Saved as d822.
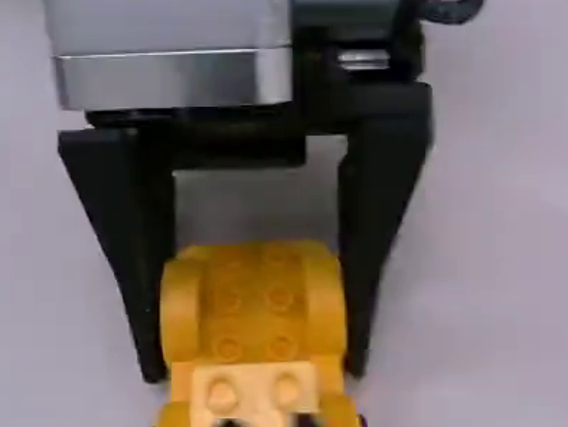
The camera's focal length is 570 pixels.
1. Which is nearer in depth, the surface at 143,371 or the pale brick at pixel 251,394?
The pale brick at pixel 251,394.
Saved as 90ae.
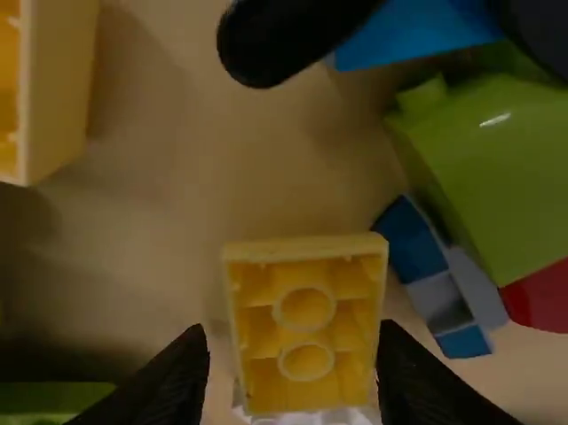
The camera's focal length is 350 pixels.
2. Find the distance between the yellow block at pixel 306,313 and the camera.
Approx. 0.082 metres.
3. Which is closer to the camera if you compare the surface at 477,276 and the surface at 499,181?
The surface at 499,181.
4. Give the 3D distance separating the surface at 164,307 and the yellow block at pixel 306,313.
Approx. 0.045 metres.
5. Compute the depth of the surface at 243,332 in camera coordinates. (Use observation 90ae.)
Approx. 0.084 metres.
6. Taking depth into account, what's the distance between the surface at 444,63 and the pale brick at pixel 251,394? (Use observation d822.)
Approx. 0.202 metres.
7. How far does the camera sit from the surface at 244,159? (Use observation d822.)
Approx. 0.195 metres.
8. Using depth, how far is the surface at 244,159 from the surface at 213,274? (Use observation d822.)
Approx. 0.044 metres.
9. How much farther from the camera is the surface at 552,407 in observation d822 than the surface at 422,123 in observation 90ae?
0.113 metres.
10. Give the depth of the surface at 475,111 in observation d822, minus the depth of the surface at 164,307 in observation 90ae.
0.154 metres.
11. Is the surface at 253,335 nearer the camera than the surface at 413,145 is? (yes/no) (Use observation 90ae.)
No.
